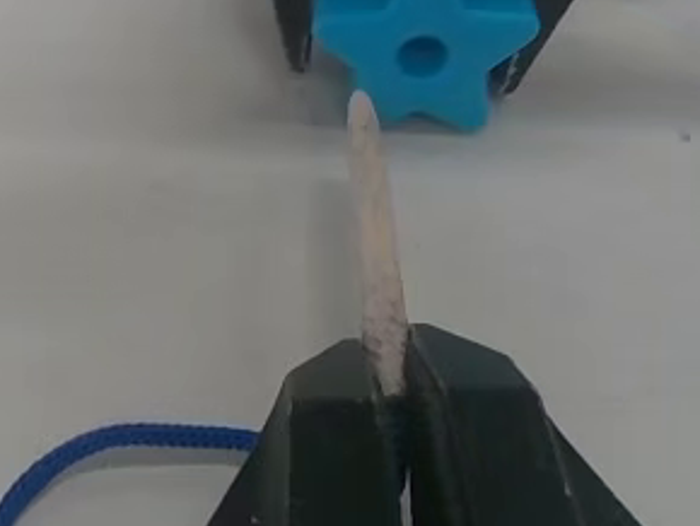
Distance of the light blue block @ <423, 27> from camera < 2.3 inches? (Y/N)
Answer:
N
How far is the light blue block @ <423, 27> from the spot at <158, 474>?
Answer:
2.7 inches
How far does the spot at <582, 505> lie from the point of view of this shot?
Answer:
2.7 inches
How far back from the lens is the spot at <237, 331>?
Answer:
4.4 inches
